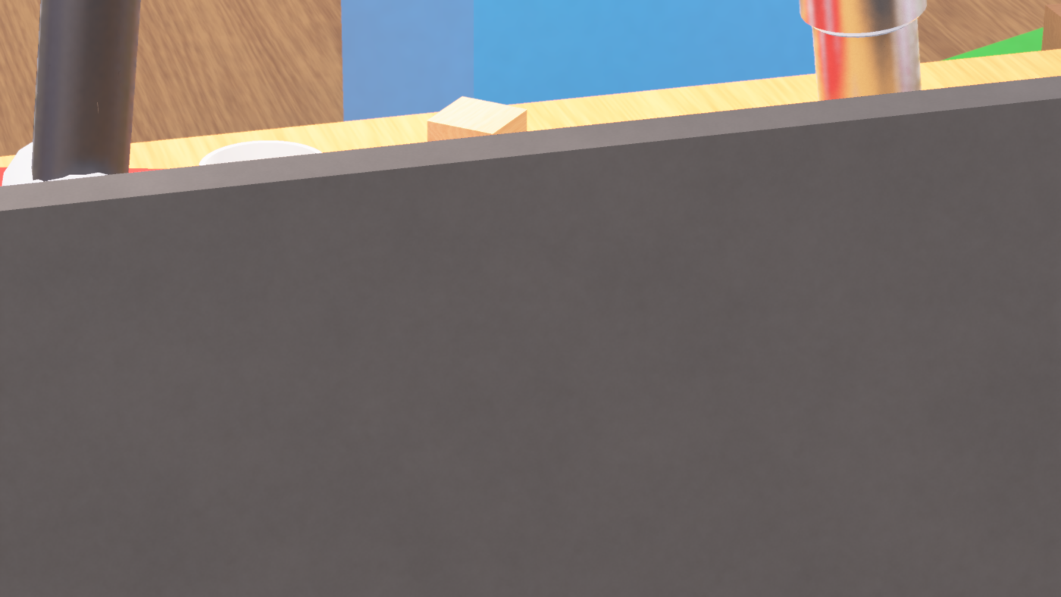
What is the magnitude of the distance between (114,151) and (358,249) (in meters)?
0.466

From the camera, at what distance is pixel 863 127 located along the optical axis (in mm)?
998

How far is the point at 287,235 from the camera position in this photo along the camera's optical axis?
3.128 feet

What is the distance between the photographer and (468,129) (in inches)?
74.36

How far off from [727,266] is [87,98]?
0.476 m

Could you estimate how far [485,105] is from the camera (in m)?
1.926

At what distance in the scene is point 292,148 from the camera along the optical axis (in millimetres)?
1789

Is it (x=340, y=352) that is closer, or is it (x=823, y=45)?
(x=340, y=352)

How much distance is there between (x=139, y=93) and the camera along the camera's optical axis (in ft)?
14.402

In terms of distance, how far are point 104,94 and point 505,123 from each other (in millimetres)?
544

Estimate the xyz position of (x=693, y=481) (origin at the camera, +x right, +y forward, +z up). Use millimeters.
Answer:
(58, 1038, -65)

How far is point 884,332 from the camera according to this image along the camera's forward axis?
1035 millimetres

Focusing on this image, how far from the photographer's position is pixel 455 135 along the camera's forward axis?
1.895m

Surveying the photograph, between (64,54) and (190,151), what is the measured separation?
60.1 cm

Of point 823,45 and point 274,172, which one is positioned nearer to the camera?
point 274,172

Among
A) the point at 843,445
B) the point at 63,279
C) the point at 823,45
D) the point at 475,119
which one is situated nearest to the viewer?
the point at 63,279

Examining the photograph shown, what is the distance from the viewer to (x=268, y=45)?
457.8cm

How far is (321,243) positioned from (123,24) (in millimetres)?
452

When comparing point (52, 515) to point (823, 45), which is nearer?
point (52, 515)

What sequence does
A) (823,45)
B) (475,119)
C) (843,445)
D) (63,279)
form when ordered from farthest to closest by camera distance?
1. (475,119)
2. (823,45)
3. (843,445)
4. (63,279)

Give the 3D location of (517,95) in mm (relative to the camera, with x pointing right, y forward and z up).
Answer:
(-15, 3394, 236)

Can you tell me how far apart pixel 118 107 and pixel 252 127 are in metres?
2.886

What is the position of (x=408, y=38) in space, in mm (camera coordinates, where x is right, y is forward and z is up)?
(-153, 3665, 325)
